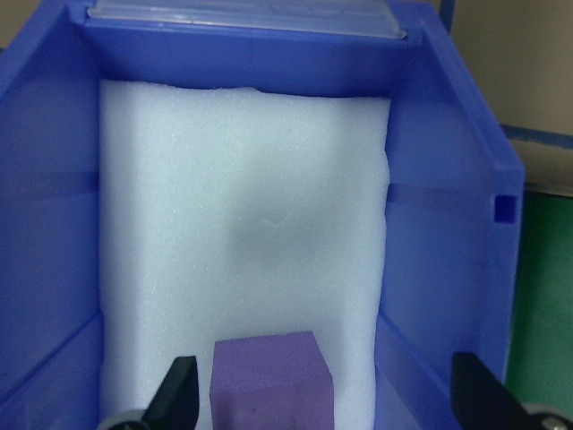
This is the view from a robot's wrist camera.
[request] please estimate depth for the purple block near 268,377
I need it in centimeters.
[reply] 20.9
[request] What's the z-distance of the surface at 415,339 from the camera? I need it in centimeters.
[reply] 21.2
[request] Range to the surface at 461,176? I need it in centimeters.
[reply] 17.3
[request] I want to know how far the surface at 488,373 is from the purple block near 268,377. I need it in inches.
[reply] 4.6
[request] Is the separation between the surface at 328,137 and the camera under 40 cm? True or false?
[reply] True.
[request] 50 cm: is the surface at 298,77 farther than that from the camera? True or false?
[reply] False.
